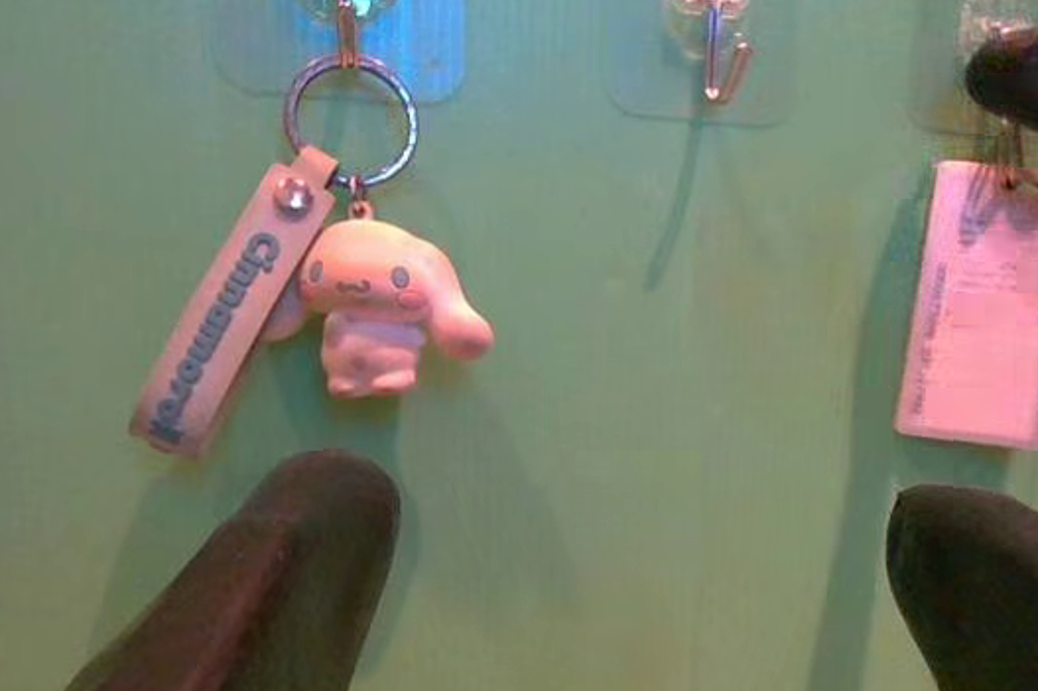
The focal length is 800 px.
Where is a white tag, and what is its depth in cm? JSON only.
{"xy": [997, 302], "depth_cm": 23.6}
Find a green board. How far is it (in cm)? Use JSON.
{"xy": [595, 540], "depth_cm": 21.6}
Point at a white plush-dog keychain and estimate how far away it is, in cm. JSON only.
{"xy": [369, 302], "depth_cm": 16.5}
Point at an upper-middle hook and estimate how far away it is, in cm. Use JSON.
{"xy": [712, 58], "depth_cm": 19.9}
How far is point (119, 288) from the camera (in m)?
0.167
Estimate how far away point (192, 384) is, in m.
0.161
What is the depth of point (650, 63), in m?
0.195
